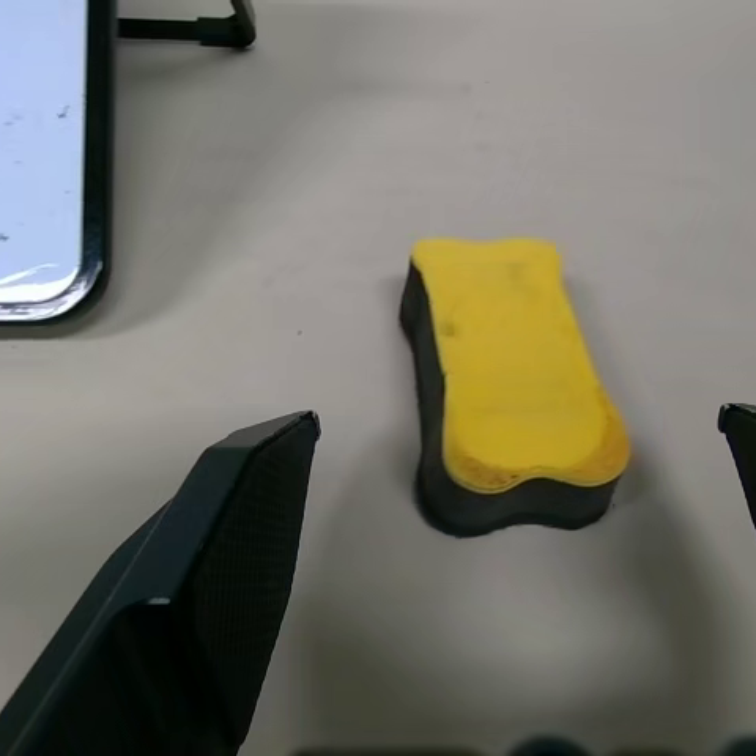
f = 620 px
1. Test: the eraser width greater than 8.5cm?
No
2. Camera distance of the eraser?
~11.7cm
